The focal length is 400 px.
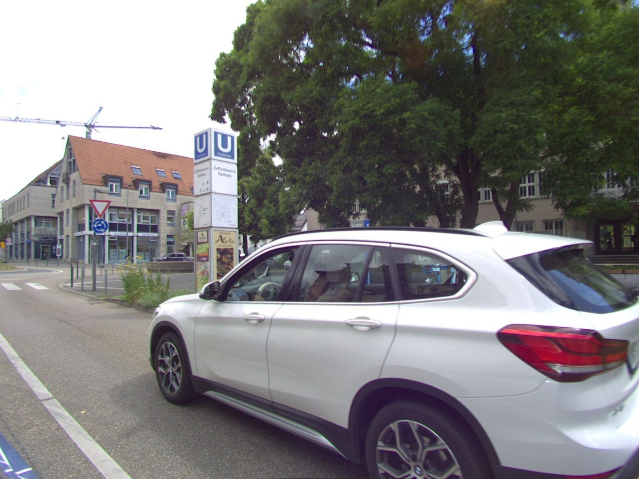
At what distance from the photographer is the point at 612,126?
10565 mm

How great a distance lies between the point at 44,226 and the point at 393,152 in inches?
2532

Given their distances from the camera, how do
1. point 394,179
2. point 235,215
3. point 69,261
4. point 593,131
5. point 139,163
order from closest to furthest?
point 235,215 → point 593,131 → point 394,179 → point 69,261 → point 139,163

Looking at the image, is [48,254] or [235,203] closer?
[235,203]

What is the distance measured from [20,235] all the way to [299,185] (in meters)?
67.8

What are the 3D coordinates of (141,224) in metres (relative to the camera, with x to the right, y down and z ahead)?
(-23.89, -2.01, 52.84)

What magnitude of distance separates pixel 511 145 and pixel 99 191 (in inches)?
1947

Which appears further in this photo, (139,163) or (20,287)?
(139,163)

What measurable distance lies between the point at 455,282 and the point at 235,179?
7.12 metres

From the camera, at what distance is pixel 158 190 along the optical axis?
54.5 m

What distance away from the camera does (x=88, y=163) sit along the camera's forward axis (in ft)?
166

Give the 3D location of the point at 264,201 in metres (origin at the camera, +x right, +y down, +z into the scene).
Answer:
(-2.70, -1.80, 19.52)

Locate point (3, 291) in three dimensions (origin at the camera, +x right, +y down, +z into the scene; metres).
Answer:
(-13.16, 2.09, 16.21)

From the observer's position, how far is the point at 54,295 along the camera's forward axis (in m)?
14.3

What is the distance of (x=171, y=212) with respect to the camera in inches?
2177

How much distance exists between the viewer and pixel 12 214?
67663 mm

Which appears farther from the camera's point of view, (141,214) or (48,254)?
(48,254)

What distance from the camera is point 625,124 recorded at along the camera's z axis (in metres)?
10.4

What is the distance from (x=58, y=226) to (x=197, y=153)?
2490 inches

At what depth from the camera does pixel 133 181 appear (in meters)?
52.9

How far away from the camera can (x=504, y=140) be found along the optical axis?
1086 centimetres

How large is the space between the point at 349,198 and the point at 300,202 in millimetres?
1991

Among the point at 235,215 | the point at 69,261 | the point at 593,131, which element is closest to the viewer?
the point at 235,215
